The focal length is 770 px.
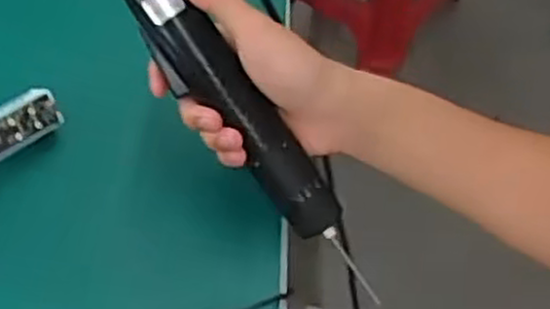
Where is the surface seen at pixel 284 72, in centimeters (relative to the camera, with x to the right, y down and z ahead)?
(0.6, -4.8, 44.8)

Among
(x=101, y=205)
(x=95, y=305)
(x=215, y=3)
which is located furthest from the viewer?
(x=101, y=205)

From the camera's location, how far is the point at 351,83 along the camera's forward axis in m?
0.459

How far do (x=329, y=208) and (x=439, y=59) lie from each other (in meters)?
1.192

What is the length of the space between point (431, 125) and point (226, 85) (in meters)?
0.128

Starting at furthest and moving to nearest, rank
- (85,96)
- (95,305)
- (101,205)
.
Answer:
(85,96) > (101,205) > (95,305)

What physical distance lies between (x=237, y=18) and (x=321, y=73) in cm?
5.9

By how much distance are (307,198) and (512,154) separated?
0.430ft

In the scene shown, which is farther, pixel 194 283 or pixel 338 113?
pixel 194 283

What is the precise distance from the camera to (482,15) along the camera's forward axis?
167.0 centimetres

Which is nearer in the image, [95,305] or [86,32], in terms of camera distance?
[95,305]

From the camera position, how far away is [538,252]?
1.690 ft

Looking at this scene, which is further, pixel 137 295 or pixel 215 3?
pixel 137 295

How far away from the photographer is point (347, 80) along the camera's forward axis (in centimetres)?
45.8

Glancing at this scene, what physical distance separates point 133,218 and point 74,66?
228 millimetres

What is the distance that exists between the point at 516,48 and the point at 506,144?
1237 millimetres

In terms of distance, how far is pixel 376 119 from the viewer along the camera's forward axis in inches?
18.11

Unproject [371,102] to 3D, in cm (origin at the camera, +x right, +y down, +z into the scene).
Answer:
(5.7, -3.1, 45.9)

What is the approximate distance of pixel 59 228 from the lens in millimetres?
534

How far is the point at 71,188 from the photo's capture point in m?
0.557

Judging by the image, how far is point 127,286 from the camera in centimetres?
50.8

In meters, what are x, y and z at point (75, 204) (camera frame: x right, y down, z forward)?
(-0.143, 0.036, 0.551)

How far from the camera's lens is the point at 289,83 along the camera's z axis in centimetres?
44.8
